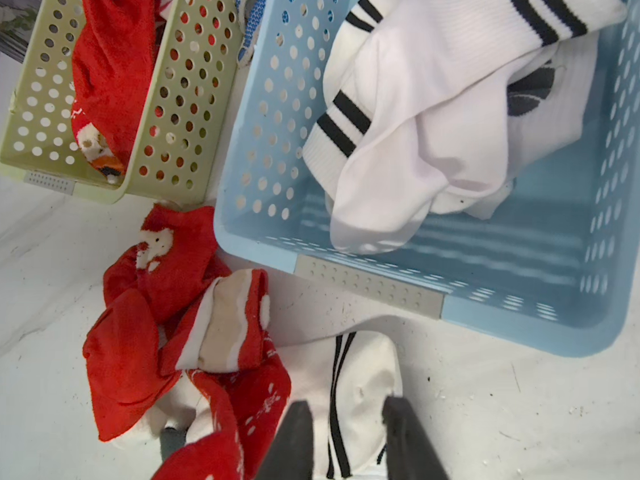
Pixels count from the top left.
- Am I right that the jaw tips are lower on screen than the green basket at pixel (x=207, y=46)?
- Yes.
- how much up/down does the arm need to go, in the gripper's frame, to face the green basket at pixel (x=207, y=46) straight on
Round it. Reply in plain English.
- Aligning the fingers with the green basket at pixel (x=207, y=46), as seen in the wrist camera, takes a vertical move of 5 centimetres up.
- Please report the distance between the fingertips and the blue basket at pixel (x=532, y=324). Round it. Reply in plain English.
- The gap between the jaw tips and the blue basket at pixel (x=532, y=324) is about 9 centimetres.
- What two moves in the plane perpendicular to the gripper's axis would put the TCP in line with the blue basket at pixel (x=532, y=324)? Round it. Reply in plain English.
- The alignment correction needed for the blue basket at pixel (x=532, y=324) in the gripper's own frame is 7 centimetres to the right and 2 centimetres down.
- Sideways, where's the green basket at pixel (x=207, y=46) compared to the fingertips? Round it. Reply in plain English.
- The side-to-side move that centers the gripper on the green basket at pixel (x=207, y=46) is 12 centimetres to the left.
